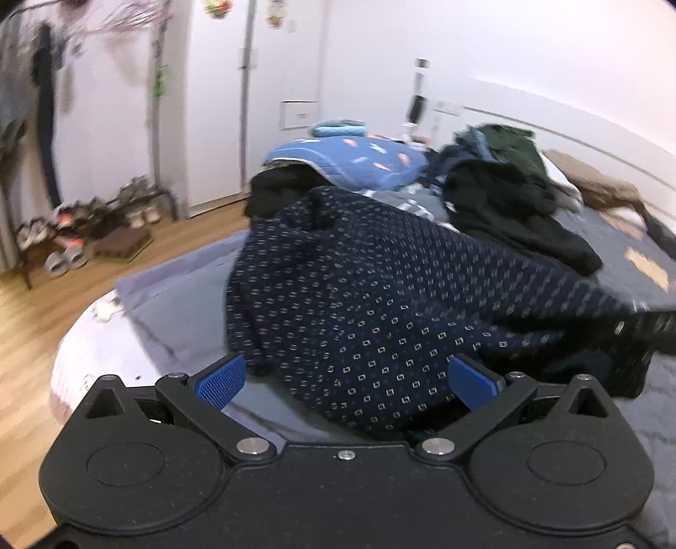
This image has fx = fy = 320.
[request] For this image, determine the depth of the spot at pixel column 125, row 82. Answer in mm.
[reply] 1252 mm, roughly.
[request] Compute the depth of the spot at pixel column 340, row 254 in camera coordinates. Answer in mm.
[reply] 303 mm.
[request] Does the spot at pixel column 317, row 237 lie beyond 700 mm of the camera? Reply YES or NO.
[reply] NO
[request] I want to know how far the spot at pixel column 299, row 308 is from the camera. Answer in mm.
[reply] It's about 282 mm away.
